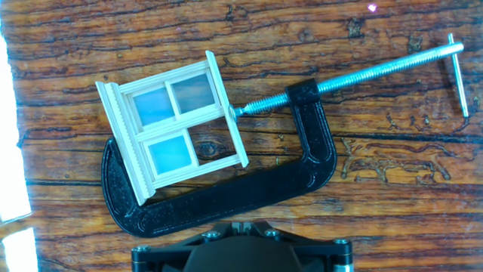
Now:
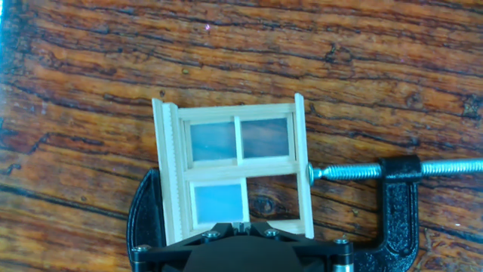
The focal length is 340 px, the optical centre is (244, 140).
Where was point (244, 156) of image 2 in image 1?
[181, 112]
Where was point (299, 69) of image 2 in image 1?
[208, 32]
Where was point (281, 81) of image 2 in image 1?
[196, 45]
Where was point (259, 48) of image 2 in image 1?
[172, 23]
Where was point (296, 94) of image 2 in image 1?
[206, 51]
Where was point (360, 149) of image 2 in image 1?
[272, 85]
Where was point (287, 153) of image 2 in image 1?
[214, 102]
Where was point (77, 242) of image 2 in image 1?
[70, 211]
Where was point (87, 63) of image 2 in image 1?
[44, 68]
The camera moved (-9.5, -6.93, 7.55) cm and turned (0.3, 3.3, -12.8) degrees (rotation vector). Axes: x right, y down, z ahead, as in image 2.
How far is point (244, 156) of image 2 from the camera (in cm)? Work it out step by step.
Match in image 1: (181, 112)
Lens distortion: small
Without the rotation = (181, 112) rotated by (-0.3, -3.3, 12.8) degrees = (168, 98)
Disparity in x = 168 - 244 = -76 px
Pixels from centre = 168 - 244 = -76 px
Depth = (focal length · move right - pixels from centre · move ahead) / disparity = (340 · (-9.5) - (-76) · 7.55) / (-76) = (-3230 - (-573.8)) / (-76) = -2656.2 / (-76) = 34.9 cm
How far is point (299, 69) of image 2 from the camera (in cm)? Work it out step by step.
Match in image 1: (208, 32)
Lens distortion: small
Without the rotation = (208, 32) rotated by (-0.3, -3.3, 12.8) degrees = (213, 26)
Disparity in x = 213 - 299 = -86 px
Pixels from centre = 213 - 244 = -31 px
Depth = (focal length · move right - pixels from centre · move ahead) / disparity = (340 · (-9.5) - (-31) · 7.55) / (-86) = (-3230 - (-234.05)) / (-86) = -2995.95 / (-86) = 34.8 cm
